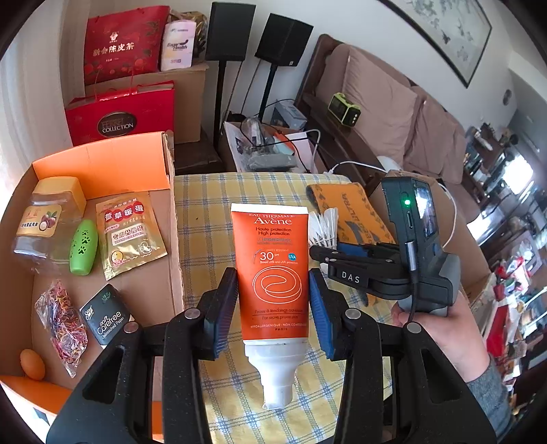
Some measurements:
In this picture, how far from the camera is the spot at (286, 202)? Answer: 33.7 centimeters
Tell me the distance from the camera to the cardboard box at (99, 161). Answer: 20.3 centimeters
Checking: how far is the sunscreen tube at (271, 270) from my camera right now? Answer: 10.8 centimeters
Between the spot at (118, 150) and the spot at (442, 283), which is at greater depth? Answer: the spot at (118, 150)
